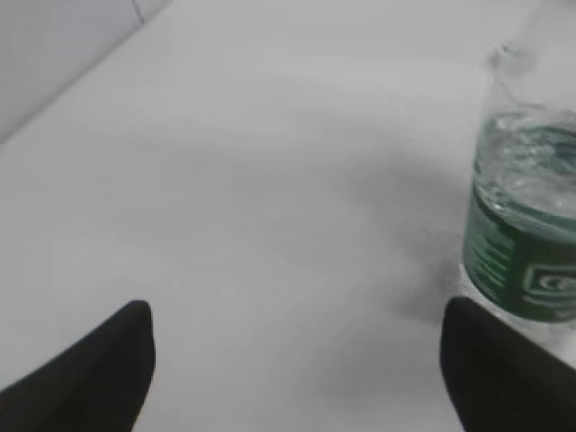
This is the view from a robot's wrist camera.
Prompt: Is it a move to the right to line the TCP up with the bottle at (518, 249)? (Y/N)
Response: Y

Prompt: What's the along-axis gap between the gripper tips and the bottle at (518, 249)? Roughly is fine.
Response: The bottle at (518, 249): 0.05 metres.

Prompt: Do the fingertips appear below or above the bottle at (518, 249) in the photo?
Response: In the photo, the fingertips are below the bottle at (518, 249).

